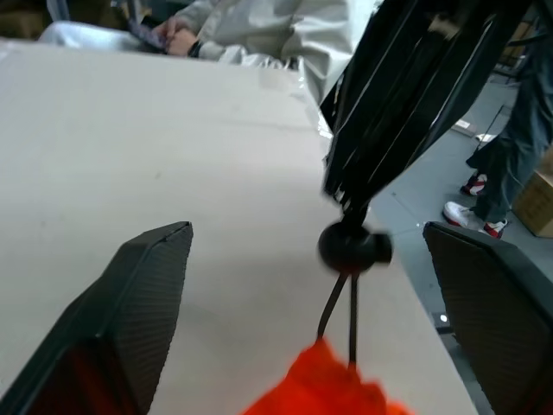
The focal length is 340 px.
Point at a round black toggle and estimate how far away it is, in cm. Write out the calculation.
Location: (353, 245)
Edges: (318, 242), (391, 259)
Span in the image = √((391 − 318)² + (259 − 242)²) = 75 px
Real span ≈ 1.9 cm
Depth = focal length × real span ÷ span in the image = 340 × 1.9 ÷ 75 = 8.6 cm
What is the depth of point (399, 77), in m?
0.089
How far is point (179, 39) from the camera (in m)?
0.827
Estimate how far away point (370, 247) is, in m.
0.085
